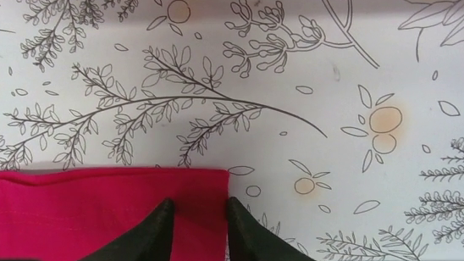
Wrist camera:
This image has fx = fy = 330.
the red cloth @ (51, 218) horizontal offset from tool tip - Left by 7.1 centimetres
